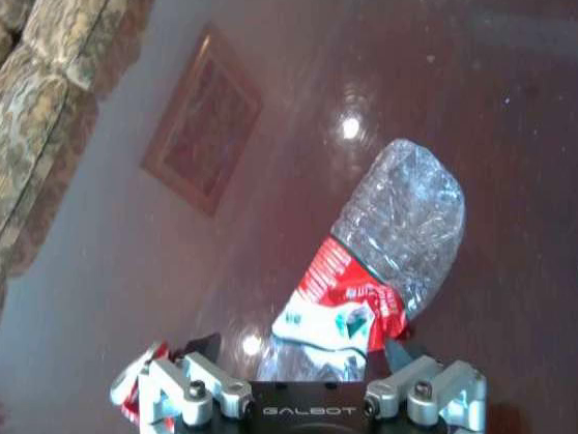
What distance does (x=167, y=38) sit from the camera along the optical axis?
496mm

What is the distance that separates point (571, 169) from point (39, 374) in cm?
55.9

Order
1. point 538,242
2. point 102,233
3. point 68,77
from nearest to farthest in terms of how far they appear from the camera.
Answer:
point 538,242, point 102,233, point 68,77

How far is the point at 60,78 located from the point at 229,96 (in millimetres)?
770

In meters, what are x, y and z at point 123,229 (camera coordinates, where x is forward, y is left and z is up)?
(0.415, 0.206, -0.012)

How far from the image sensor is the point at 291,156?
30.5cm

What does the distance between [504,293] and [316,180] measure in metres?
0.146

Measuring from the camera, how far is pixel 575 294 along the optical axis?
17.8 cm

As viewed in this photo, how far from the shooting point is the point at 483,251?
0.673 feet

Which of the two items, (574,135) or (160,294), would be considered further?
(160,294)

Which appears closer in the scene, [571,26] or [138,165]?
[571,26]

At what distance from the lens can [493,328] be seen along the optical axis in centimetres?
19.0

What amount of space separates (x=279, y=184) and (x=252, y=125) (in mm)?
70

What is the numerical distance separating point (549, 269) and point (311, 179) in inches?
6.54

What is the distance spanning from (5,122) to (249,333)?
103.9 cm

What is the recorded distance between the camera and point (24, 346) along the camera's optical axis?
46.1cm

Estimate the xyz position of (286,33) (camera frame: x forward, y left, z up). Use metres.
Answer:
(0.358, 0.003, 0.144)

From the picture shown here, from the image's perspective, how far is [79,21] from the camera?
88.4 centimetres

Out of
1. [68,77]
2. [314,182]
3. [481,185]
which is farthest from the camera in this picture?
[68,77]

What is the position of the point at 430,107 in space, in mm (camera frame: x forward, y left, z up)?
(250, -103, 60)

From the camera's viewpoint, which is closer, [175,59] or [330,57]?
[330,57]

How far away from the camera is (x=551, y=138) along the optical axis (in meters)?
0.205

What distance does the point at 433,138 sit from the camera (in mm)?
243
